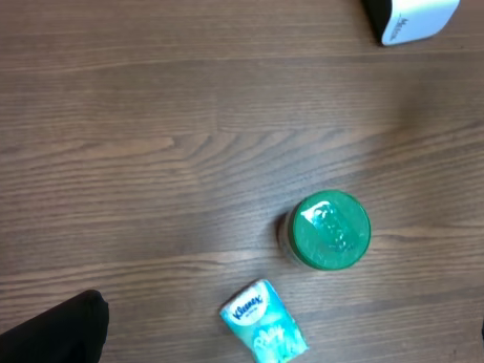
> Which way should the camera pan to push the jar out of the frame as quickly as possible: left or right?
left
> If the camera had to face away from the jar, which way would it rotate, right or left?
left
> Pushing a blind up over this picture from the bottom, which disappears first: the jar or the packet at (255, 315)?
the packet
